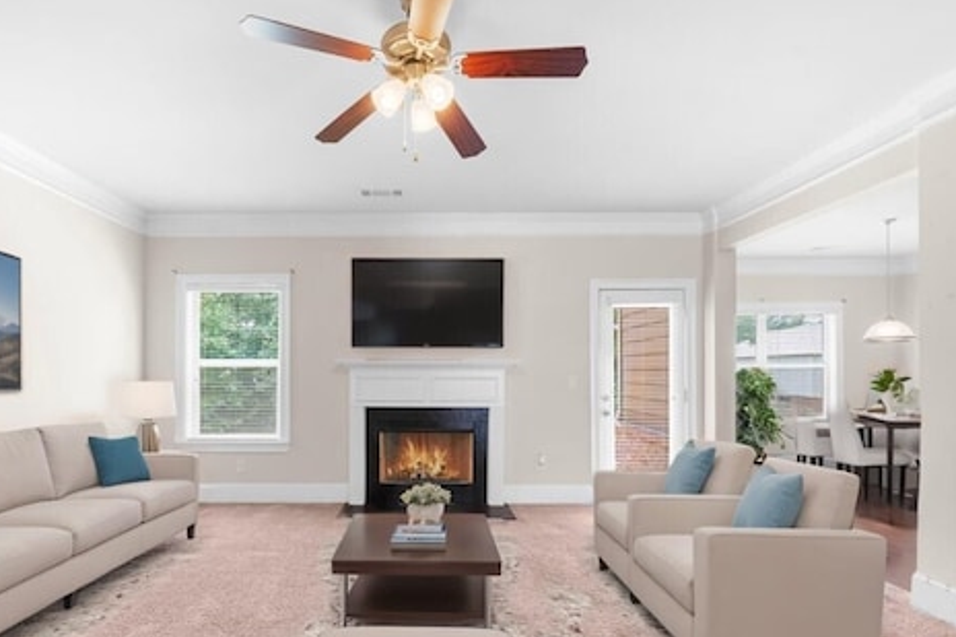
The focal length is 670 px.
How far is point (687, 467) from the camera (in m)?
3.855
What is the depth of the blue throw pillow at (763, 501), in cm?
287.5
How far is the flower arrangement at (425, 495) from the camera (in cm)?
369.1
